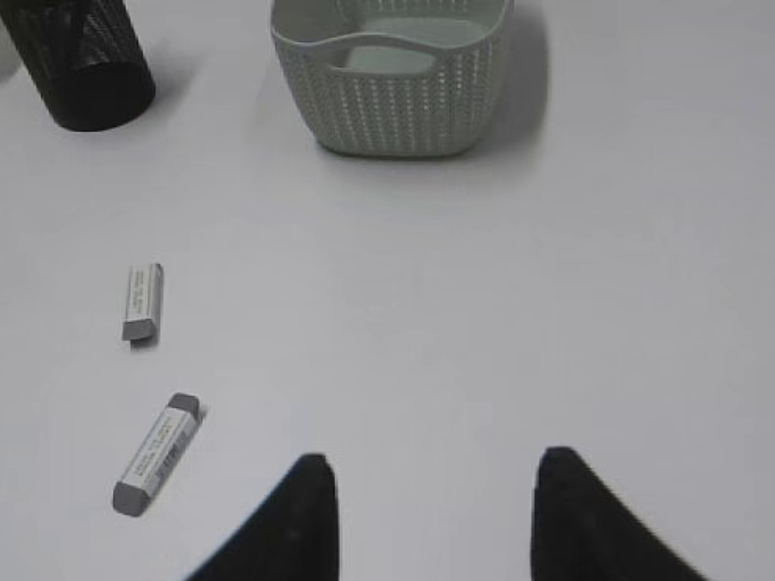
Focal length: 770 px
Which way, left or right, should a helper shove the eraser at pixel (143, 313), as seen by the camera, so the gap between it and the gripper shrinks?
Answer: right
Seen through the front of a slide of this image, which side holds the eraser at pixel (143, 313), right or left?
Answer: left
